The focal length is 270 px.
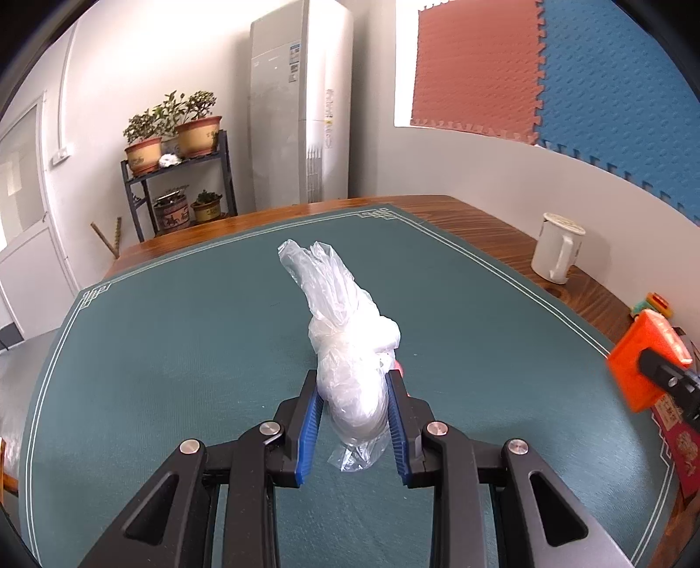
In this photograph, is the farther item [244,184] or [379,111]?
[244,184]

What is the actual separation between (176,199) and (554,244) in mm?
1555

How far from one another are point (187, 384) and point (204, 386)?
2.0 cm

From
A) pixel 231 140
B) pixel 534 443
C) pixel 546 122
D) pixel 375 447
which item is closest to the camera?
pixel 375 447

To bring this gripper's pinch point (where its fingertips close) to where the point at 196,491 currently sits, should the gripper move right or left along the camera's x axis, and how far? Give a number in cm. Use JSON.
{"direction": "left", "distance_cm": 3.9}

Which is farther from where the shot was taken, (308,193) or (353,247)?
(308,193)

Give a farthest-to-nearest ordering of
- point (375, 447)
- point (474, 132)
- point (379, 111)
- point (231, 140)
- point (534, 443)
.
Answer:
1. point (231, 140)
2. point (379, 111)
3. point (474, 132)
4. point (534, 443)
5. point (375, 447)

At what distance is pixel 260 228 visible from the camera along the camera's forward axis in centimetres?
50.3

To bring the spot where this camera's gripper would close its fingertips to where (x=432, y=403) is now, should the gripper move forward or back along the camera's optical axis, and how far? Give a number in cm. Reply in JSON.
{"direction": "forward", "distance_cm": 6.8}

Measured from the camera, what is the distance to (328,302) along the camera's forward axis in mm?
101

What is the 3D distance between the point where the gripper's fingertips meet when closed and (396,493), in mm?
91

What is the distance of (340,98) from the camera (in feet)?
3.314

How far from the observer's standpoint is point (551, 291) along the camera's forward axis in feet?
1.104

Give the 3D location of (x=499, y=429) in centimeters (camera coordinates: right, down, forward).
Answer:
(11.6, 9.7, 17.3)

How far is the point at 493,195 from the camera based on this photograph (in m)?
0.612

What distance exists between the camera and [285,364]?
23.2 centimetres

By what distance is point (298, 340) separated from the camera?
0.845ft

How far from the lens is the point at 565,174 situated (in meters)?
0.386

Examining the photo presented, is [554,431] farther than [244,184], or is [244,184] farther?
[244,184]

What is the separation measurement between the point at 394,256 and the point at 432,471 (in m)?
0.361

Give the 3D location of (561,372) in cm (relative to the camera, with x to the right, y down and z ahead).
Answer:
(21.7, 6.8, 21.1)

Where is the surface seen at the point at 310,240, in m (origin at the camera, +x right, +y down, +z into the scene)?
(-0.073, -0.114, 0.448)

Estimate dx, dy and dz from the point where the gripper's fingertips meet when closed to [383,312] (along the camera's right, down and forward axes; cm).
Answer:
(3.4, -2.8, 16.1)

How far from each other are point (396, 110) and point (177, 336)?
1.137 meters

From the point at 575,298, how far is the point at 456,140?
0.608 meters

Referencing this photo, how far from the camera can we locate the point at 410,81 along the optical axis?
0.767 meters

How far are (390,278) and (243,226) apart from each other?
1.199 ft
